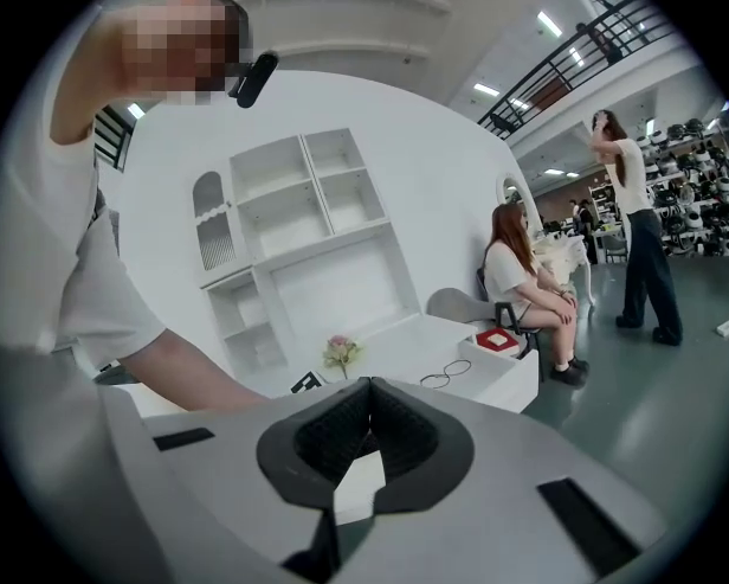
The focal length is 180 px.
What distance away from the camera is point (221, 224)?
0.681 metres

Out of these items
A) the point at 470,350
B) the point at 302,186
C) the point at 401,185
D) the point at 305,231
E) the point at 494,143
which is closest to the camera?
the point at 470,350

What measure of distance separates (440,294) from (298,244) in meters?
0.963

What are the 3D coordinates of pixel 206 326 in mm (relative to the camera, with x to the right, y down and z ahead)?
(-963, 212, 878)

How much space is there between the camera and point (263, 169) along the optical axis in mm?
887

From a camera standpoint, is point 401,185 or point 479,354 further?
point 401,185

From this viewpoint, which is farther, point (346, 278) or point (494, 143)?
point (494, 143)

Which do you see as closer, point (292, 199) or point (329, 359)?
point (329, 359)

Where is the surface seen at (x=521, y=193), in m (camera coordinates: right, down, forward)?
(1.651, -1.035, 1.357)

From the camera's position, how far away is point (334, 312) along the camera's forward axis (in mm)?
1039

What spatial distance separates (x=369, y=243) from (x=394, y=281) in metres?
0.281

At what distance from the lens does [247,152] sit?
27.87 inches

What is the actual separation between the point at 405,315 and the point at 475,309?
54.8cm

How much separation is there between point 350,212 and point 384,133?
0.762m

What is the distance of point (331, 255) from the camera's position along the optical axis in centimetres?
103.2

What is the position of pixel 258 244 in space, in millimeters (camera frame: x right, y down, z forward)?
(-583, -258, 885)

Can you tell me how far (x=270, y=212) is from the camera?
0.901 m

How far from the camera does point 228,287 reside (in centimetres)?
81.6

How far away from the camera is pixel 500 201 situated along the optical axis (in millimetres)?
1305

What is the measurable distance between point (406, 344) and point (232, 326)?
864 millimetres

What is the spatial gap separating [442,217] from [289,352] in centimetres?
131.4

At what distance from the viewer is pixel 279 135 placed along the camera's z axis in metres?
0.921

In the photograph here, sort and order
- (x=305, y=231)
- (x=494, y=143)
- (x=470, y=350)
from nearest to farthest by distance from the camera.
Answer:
1. (x=470, y=350)
2. (x=305, y=231)
3. (x=494, y=143)
